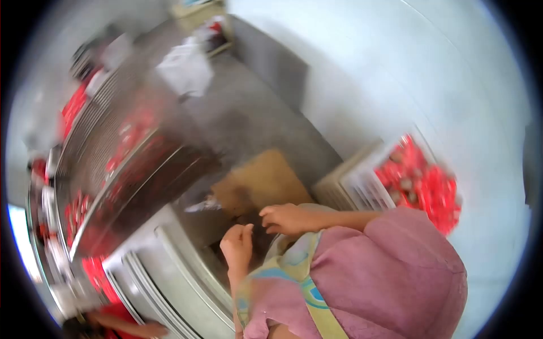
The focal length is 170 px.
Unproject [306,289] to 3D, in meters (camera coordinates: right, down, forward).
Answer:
(0.042, 0.153, 0.171)

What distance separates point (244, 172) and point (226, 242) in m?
0.974

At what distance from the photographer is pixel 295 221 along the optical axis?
380mm

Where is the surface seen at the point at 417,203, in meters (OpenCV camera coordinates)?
(0.515, 0.136, 0.451)

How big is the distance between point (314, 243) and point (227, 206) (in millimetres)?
1090

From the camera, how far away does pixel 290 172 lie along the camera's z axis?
1.312 meters

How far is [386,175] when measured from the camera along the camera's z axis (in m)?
0.506

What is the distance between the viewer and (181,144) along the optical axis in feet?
1.955

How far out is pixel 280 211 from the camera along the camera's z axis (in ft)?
1.328

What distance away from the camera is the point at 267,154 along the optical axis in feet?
4.385

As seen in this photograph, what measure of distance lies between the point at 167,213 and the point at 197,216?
0.760m

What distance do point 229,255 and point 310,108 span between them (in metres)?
1.203

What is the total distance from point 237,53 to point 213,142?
36.86 inches

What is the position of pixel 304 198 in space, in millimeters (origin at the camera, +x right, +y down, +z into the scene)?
(241, 255, 1277)

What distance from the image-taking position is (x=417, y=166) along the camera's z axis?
1.570ft

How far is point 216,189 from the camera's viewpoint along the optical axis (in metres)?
1.273

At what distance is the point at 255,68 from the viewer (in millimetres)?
1352
